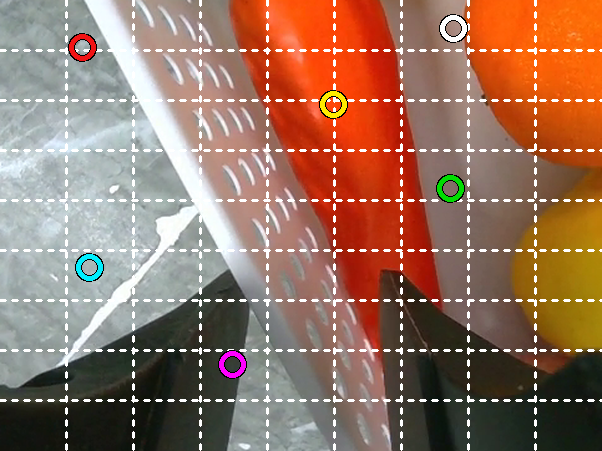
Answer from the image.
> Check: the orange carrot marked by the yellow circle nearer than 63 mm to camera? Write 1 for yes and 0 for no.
0
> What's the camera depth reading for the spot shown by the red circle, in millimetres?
200 mm
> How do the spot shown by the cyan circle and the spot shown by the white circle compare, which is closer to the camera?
the spot shown by the white circle
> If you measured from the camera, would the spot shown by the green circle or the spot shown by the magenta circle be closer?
the spot shown by the magenta circle
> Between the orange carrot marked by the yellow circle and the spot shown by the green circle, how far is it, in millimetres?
70 mm
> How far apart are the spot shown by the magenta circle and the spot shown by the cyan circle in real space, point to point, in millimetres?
119 mm
